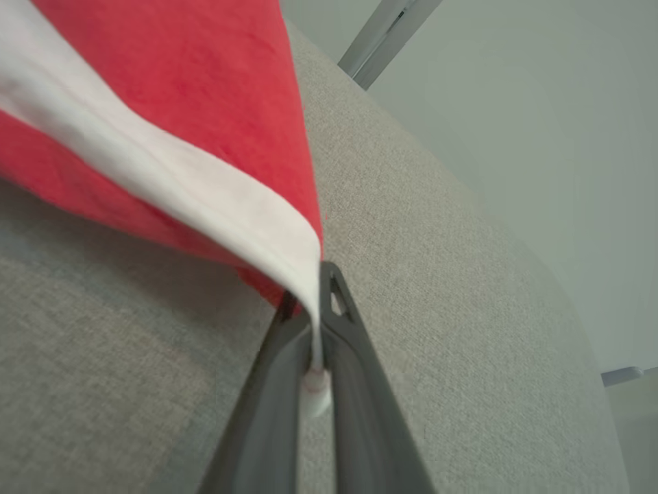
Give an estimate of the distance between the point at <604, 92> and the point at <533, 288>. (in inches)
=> About 17.5 inches apart.
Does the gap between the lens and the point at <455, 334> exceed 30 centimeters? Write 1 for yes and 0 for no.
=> 0
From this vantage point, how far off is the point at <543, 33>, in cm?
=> Maybe 53.1 centimeters.
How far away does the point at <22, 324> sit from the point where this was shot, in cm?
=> Somewhere near 8.7 centimeters.
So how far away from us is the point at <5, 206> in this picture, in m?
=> The depth is 0.096 meters.
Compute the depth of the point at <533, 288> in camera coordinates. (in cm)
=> About 33.3 centimeters.
